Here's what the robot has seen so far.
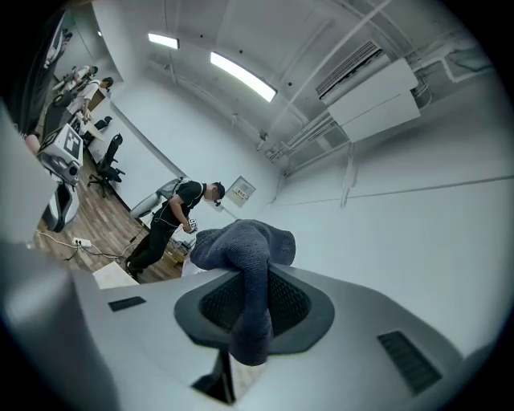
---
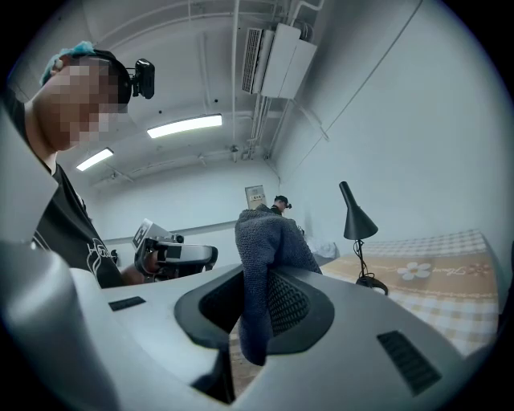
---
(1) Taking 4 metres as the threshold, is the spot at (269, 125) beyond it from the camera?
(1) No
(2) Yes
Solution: (1)
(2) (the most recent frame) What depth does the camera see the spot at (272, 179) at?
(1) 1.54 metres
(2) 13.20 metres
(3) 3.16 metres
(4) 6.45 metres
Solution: (3)
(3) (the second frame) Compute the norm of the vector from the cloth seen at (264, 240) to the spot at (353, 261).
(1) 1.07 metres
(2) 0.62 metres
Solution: (1)
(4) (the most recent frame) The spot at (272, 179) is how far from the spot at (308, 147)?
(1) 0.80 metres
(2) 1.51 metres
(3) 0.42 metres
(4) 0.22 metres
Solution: (2)
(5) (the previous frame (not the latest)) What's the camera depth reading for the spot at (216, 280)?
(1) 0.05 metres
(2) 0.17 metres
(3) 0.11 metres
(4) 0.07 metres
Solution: (4)
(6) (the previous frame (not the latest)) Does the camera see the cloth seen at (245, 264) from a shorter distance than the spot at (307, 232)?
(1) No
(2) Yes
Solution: (2)
